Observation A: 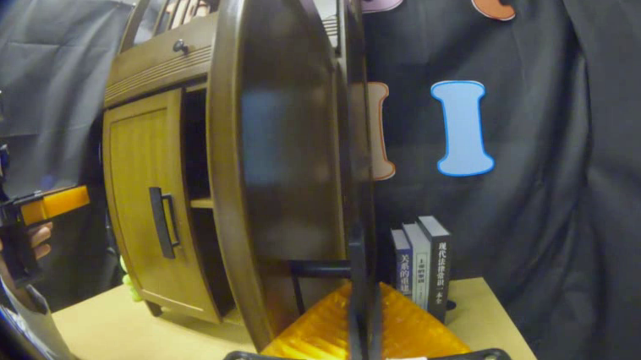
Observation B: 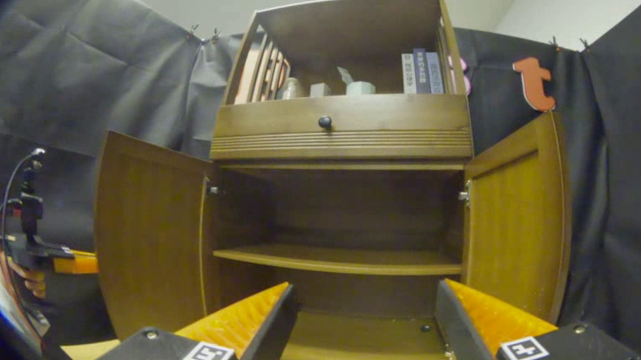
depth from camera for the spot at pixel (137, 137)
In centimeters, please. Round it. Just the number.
77
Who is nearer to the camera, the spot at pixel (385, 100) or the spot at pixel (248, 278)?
spot at pixel (385, 100)
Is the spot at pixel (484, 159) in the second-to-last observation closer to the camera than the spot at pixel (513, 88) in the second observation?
Yes.
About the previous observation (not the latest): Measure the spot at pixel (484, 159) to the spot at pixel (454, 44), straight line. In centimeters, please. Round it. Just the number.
40
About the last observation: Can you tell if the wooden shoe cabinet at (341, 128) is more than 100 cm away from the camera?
No.
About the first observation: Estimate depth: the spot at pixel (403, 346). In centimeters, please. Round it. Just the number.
7
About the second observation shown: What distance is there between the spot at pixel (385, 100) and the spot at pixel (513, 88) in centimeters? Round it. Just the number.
72
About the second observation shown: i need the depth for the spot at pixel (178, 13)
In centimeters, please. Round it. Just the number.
166
